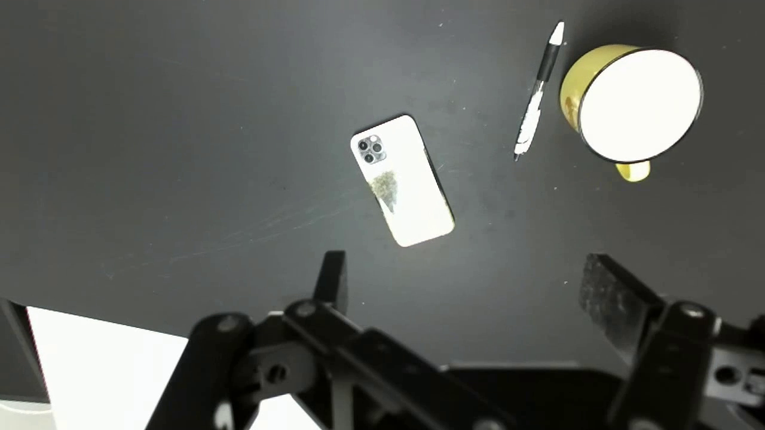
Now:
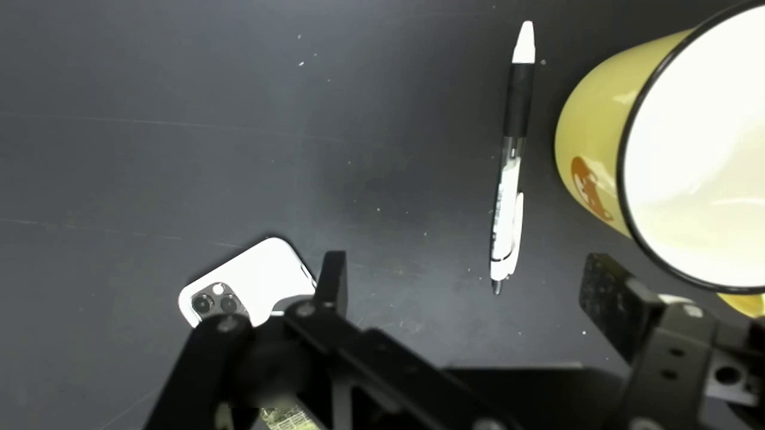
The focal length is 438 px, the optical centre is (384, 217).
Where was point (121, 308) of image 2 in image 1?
[315, 142]
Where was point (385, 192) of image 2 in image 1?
[469, 99]
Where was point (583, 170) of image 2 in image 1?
[569, 103]
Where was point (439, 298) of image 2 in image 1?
[485, 160]
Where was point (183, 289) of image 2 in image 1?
[352, 137]
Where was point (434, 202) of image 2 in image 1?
[493, 108]
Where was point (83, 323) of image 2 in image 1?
[293, 148]
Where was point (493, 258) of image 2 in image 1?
[518, 142]
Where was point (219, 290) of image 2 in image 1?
[373, 139]
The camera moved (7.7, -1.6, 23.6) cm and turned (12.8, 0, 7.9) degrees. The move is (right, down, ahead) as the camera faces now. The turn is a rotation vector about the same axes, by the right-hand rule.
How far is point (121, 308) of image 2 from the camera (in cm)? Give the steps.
In image 1: (315, 142)
Lens distortion: small
Corrected for the turn = (315, 142) rotated by (-12.8, 0, -7.9) degrees = (313, 250)
Parallax in x = 313 - 121 = 192 px
Pixels from centre = 313 - 384 = -71 px
Depth = (focal length * move right - pixels from centre * move ahead) / parallax = (438 * 7.7 - (-71) * 23.6) / 192 = (3372.6 - (-1675.6)) / 192 = 5048.2 / 192 = 26.3 cm
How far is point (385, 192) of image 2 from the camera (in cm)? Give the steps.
In image 1: (469, 99)
Lens distortion: small
Corrected for the turn = (469, 99) rotated by (-12.8, 0, -7.9) degrees = (456, 189)
Parallax in x = 456 - 385 = 71 px
Pixels from centre = 456 - 384 = 72 px
Depth = (focal length * move right - pixels from centre * move ahead) / parallax = (438 * 7.7 - 72 * 23.6) / 71 = (3372.6 - 1699.2) / 71 = 1673.4 / 71 = 23.6 cm
